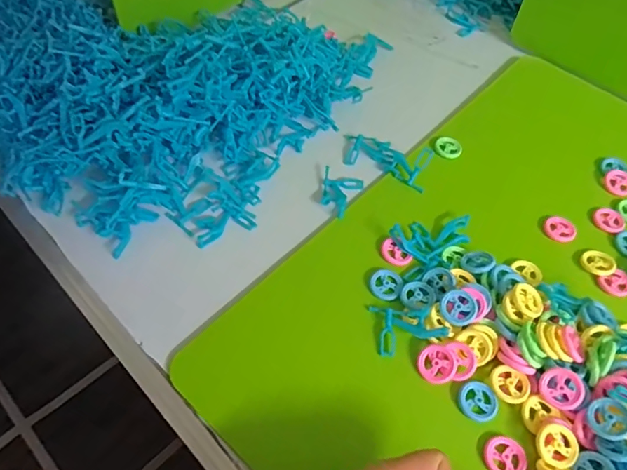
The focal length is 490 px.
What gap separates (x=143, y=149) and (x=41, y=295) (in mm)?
594

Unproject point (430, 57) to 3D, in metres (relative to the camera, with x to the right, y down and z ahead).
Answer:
(0.150, -0.225, 0.625)

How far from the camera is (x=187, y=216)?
1.495ft

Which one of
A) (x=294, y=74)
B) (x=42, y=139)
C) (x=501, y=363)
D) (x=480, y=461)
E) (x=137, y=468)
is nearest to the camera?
(x=480, y=461)

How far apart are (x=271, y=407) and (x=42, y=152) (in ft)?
0.99

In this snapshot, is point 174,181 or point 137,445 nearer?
point 174,181

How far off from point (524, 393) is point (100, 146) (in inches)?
16.17

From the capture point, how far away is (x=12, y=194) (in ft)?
1.45

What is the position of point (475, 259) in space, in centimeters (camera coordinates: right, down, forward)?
(14.5, 2.2, 43.8)

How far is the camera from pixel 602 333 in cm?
39.1

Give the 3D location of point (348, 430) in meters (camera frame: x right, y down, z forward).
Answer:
(0.026, 0.145, 0.364)

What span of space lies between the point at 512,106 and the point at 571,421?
35.0cm

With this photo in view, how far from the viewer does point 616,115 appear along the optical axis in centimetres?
56.1

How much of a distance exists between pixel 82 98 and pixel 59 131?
3.9 centimetres

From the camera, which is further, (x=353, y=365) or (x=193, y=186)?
(x=193, y=186)

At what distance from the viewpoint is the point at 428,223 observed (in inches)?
18.58

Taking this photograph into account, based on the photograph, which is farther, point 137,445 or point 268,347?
point 137,445

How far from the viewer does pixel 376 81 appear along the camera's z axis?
58.8cm

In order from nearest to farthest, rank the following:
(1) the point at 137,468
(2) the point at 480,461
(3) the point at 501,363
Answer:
(2) the point at 480,461 → (3) the point at 501,363 → (1) the point at 137,468

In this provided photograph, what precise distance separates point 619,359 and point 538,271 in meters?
0.10

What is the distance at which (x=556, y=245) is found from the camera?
46.7 centimetres

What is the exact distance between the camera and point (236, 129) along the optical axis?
0.49m

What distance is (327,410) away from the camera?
0.37m
